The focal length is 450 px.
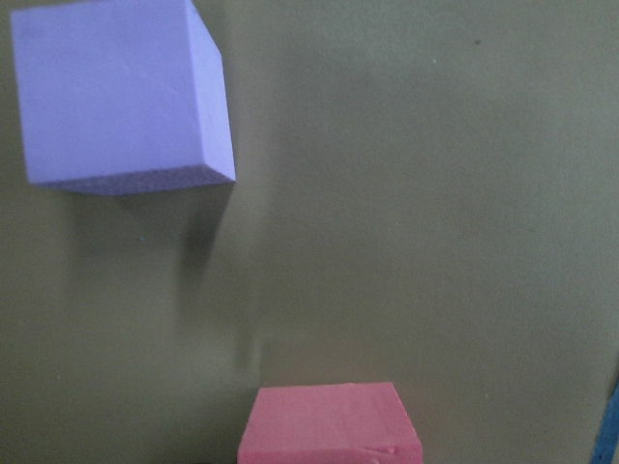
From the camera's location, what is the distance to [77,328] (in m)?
0.209

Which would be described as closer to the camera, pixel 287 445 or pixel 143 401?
pixel 287 445

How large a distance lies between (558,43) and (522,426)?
17.9 centimetres

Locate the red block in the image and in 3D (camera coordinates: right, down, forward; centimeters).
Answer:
(329, 424), at (0.7, 7.4, 16.9)

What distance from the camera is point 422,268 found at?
0.208m

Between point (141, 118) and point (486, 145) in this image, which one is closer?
point (141, 118)

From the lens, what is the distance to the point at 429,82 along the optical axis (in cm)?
20.7

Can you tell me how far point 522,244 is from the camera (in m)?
0.207

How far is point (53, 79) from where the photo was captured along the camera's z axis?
0.483 ft

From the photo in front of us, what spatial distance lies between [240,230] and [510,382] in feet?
0.473

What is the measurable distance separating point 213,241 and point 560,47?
0.184 m

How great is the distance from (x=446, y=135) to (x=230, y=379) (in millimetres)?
151

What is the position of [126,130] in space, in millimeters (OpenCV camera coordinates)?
(-61, -33, 147)

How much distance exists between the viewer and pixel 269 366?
0.209 metres

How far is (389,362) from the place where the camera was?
8.21 inches

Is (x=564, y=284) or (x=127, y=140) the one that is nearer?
(x=127, y=140)

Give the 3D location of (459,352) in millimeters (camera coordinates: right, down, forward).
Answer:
(69, 57, 208)

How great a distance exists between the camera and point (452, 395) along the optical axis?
8.21 inches

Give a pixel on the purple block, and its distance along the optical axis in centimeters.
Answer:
[117, 93], 14.7 centimeters
